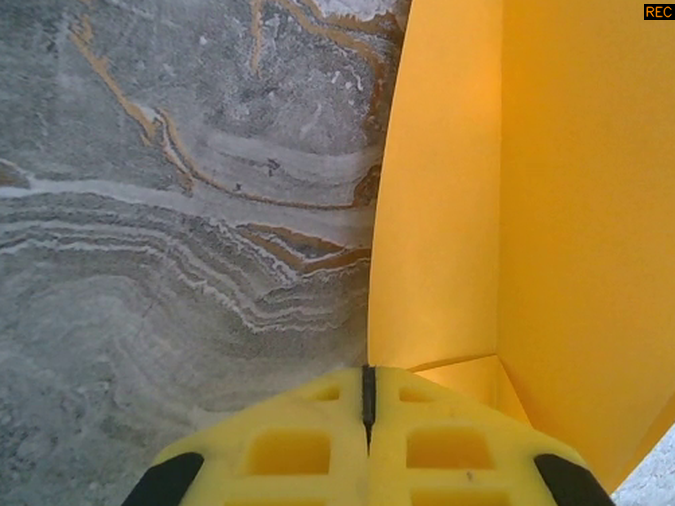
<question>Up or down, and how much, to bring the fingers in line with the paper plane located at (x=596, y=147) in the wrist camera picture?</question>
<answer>3.7 centimeters up</answer>
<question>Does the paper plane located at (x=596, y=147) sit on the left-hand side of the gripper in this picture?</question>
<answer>No</answer>
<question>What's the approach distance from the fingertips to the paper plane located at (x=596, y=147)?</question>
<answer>3.0 centimeters</answer>
